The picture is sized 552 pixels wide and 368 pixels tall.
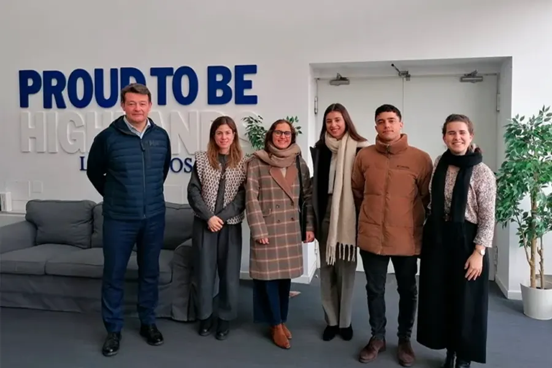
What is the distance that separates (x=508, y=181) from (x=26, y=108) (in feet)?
14.6

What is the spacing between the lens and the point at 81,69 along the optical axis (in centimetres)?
477

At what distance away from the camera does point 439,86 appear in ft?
14.6

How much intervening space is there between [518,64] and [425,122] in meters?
0.89

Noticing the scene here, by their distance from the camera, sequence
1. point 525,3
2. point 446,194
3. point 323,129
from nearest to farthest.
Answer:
point 446,194 < point 323,129 < point 525,3

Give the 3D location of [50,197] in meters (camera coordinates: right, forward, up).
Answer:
(-2.26, 4.95, -0.13)

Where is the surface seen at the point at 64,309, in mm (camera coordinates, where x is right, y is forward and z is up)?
(-1615, 3770, -959)

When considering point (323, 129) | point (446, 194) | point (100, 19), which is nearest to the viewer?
point (446, 194)

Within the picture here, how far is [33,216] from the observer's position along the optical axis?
437cm

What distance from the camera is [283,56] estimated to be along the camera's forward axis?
4398 mm

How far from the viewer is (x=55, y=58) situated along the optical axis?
483 cm

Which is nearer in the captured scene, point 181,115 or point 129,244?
point 129,244

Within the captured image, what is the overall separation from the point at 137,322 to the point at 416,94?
307 centimetres

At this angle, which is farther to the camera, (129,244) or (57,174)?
(57,174)

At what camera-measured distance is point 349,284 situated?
10.2ft

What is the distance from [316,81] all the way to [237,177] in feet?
6.14

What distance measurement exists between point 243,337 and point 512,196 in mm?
2149

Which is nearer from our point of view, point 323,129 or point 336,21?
point 323,129

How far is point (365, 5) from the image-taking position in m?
4.22

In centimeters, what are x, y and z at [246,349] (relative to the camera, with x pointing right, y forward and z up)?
(-18, 310, -104)

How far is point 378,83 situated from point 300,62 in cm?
78

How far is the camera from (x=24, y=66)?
491 centimetres

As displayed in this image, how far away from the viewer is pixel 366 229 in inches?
110
